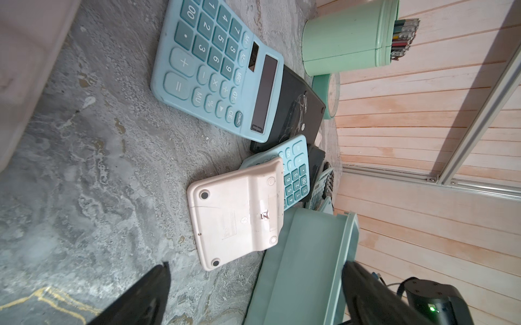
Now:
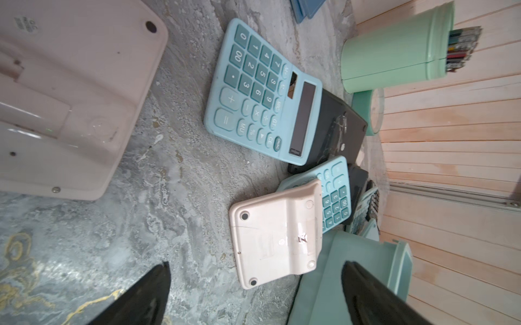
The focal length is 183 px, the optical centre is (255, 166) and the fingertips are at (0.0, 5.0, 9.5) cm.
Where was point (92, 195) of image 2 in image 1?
out of view
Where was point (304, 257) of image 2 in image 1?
[266, 234]
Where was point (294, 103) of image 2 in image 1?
[255, 77]
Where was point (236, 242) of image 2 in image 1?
[195, 223]
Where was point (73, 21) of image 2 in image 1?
out of view
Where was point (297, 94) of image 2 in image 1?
[259, 67]
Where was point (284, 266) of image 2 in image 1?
[247, 244]
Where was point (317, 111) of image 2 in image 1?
[278, 88]
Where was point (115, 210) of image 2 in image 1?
[28, 190]
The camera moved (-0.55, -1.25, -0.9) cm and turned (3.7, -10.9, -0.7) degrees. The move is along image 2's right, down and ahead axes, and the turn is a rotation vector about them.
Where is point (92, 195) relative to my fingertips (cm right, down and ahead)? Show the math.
In image 1: out of view, so can't triangulate
Depth by eye ≈ 12.8 cm
Right of the camera ≈ -11.5 cm
Down from the camera ≈ 1.9 cm
Offset = (right, down, depth) - fingertips = (-11.5, 1.9, 12.8) - (0.0, 5.0, 9.5) = (-11.5, -3.1, 3.3) cm
Between the fingers? no
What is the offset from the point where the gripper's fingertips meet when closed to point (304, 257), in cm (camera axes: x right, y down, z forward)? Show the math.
In image 1: (266, 234)
Lens distortion: small
Corrected for the turn = (266, 234) rotated by (-3.7, 10.9, 0.7) degrees = (302, 251)
Parallax in y = 251 - 257 = -6 px, too small to triangulate
Depth by eye ≈ 24.6 cm
Right of the camera ≈ 6.5 cm
Down from the camera ≈ 11.6 cm
Offset = (right, down, depth) - fingertips = (6.5, 11.6, 24.6) - (0.0, 5.0, 9.5) = (6.5, 6.6, 15.1) cm
Between the fingers? no
